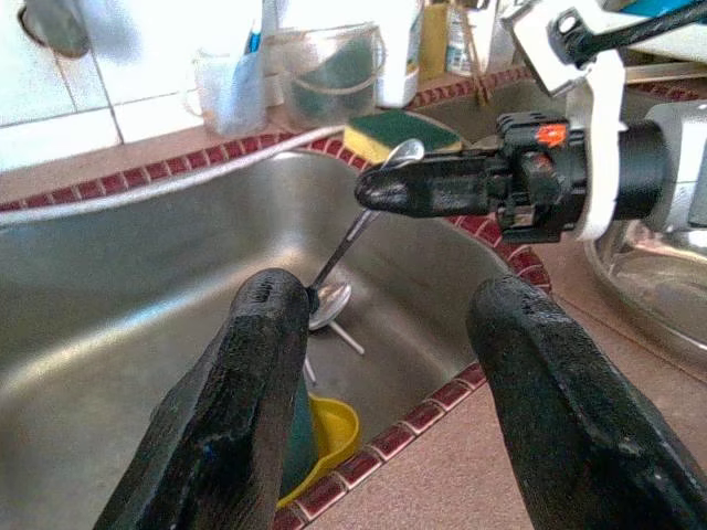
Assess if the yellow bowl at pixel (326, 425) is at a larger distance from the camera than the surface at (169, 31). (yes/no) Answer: No.
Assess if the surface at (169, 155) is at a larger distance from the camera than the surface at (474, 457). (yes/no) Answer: Yes.
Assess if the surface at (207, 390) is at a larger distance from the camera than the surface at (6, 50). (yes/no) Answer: No.
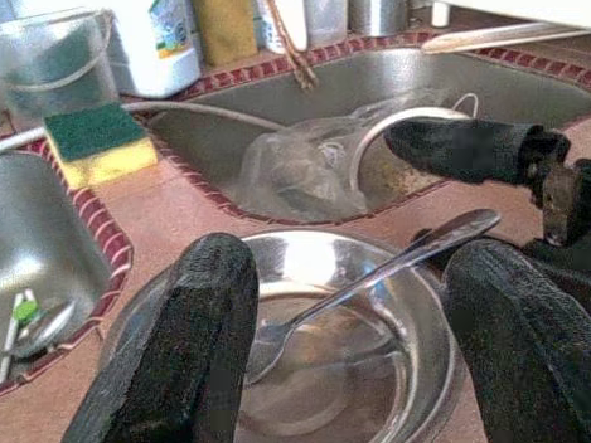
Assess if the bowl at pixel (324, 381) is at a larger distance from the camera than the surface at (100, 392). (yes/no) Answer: Yes.
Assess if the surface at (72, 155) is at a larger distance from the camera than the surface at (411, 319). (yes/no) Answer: Yes.
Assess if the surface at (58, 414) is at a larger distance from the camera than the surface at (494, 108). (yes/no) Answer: No.
